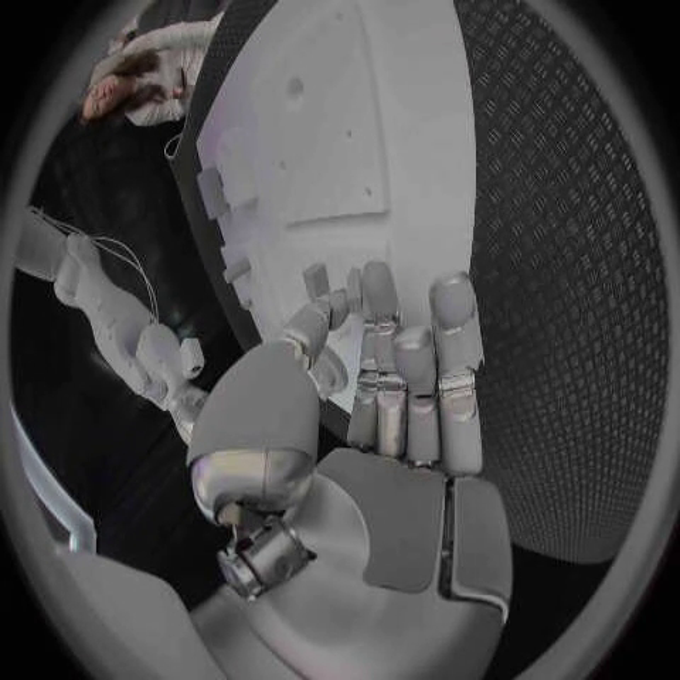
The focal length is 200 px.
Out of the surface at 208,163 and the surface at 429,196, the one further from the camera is the surface at 208,163.
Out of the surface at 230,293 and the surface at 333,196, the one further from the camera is the surface at 230,293.
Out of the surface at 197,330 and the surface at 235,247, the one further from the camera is the surface at 197,330.
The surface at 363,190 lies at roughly ten centimetres from the camera.
